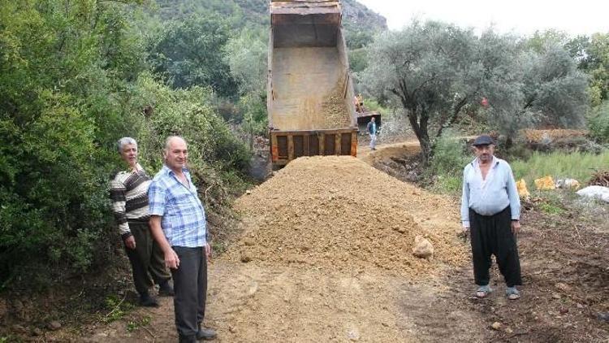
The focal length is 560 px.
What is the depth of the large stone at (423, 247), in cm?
634.4
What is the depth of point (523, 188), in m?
10.062
